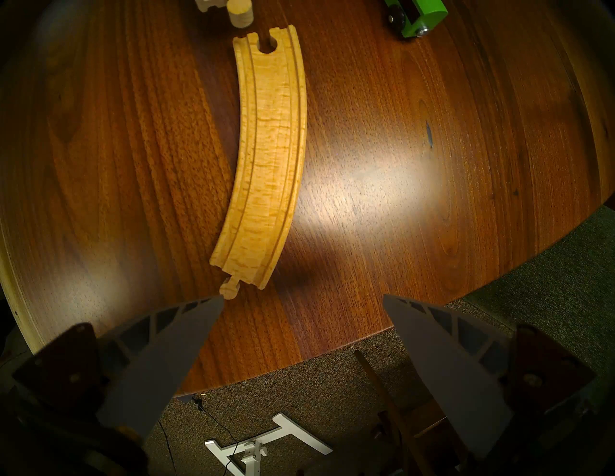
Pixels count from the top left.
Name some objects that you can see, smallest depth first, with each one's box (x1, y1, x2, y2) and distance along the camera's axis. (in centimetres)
1. light wooden toy piece: [210, 25, 307, 299], 14.8 cm
2. white metal stand: [205, 413, 332, 476], 106.0 cm

